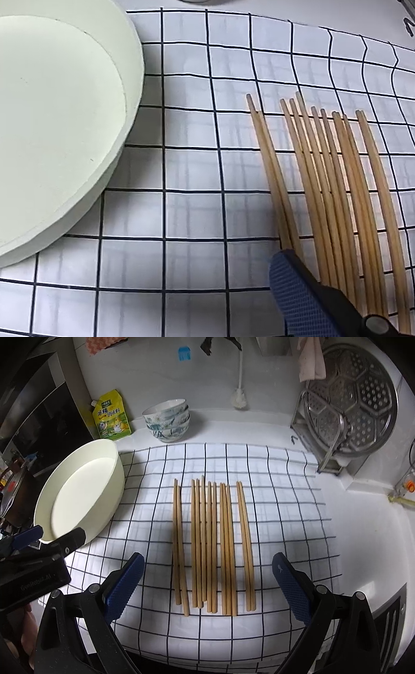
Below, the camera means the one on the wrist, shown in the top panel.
depth to the surface at [317, 70]: 362mm
lens-to-surface at [303, 115] distance: 328mm
the chopsticks @ [330, 193] depth from viewpoint: 299mm
the surface at [402, 10] vs the surface at [121, 57] closest: The surface at [121, 57]
depth reading for the surface at [66, 101]: 264mm
